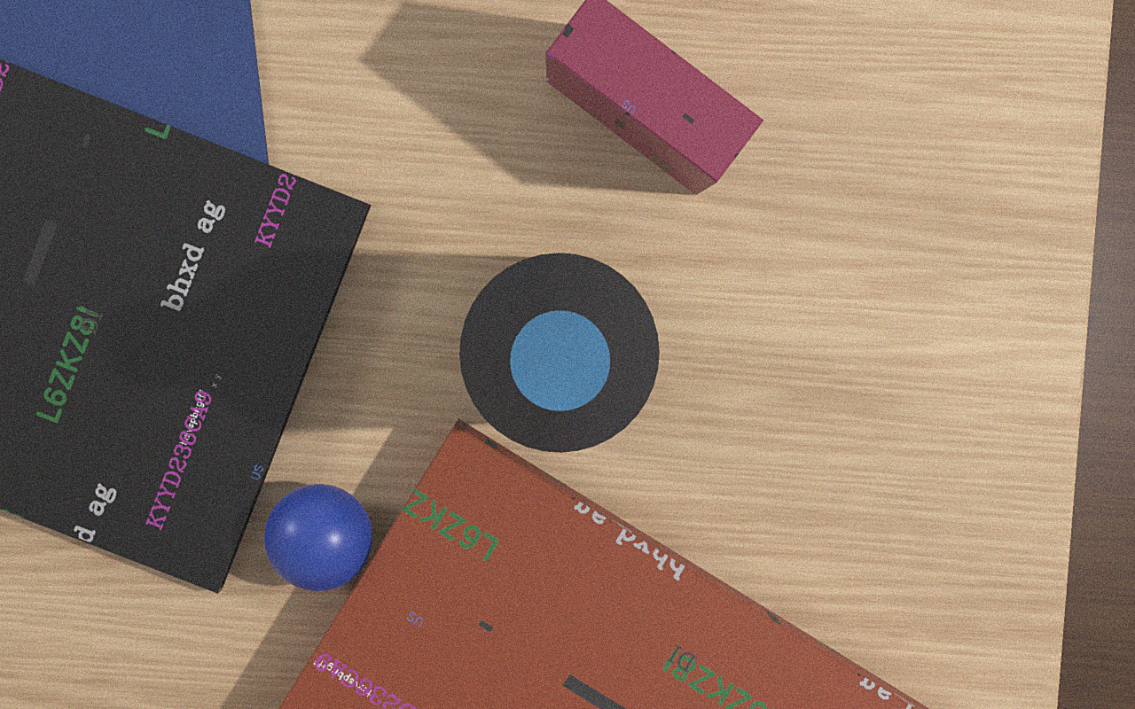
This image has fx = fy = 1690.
### dist the bottle at [559, 353] to the box at [648, 95]? Roughly is fine. Answer in a sentence.
The real-world distance between the bottle at [559, 353] and the box at [648, 95] is approximately 14 centimeters.

### From the point at [50, 332], how far is the ball at [318, 537]? Roughly is fine. Answer in a sentence.
The point at [50, 332] and the ball at [318, 537] are 14 centimeters apart.

### which one closer to camera, the bottle at [559, 353] or the box at [648, 95]? Answer in a sentence.
Of the bottle at [559, 353] and the box at [648, 95], the camera is closer to the bottle.

